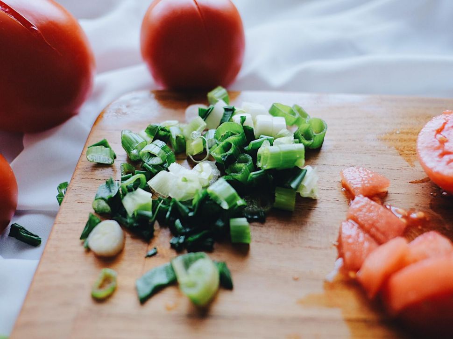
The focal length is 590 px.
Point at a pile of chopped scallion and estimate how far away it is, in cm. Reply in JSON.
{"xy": [214, 184], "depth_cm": 32.6}
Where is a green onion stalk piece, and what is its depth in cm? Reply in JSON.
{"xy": [196, 277], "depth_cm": 29.1}
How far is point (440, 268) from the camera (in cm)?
27.2
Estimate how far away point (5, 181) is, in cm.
33.4
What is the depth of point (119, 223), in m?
0.324
